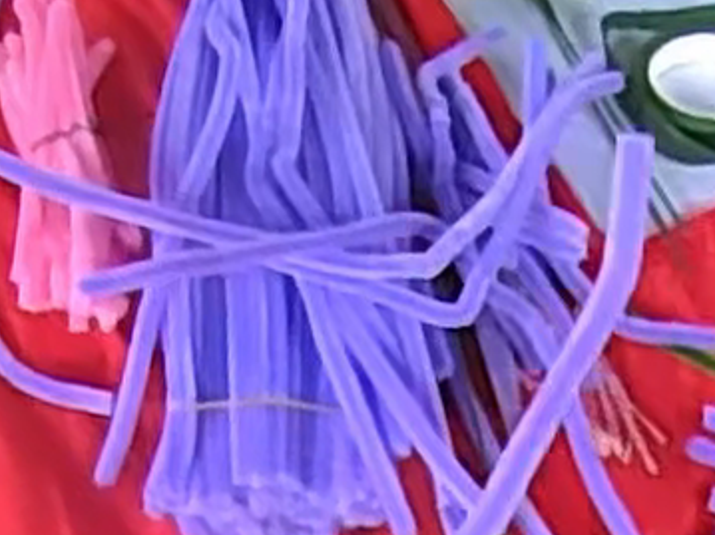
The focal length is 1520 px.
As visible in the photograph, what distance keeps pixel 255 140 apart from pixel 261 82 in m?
0.028

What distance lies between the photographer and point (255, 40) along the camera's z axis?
22.08 inches

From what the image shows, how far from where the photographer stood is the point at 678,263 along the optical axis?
0.555 metres

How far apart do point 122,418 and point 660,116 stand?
23.4 cm

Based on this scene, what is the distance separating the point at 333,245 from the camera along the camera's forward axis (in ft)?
1.603

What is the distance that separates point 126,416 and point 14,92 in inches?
6.22

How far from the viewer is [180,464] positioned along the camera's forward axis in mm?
474

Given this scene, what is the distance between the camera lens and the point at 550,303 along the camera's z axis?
0.524 metres

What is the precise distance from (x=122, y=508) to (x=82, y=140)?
0.149m

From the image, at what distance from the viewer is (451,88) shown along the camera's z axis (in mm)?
581

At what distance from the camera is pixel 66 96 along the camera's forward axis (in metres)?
0.572

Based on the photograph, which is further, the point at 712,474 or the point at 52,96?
the point at 52,96

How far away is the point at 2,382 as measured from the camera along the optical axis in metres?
0.512

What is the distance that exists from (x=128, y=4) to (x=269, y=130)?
14.5 centimetres

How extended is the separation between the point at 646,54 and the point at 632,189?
0.315m

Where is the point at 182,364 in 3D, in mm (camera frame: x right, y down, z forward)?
(-56, 31, 484)

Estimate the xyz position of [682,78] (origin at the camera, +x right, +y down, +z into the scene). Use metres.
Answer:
(0.127, -0.075, 0.605)

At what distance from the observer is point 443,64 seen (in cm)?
59.2

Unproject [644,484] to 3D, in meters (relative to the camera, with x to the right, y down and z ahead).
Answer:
(0.093, 0.070, 0.506)
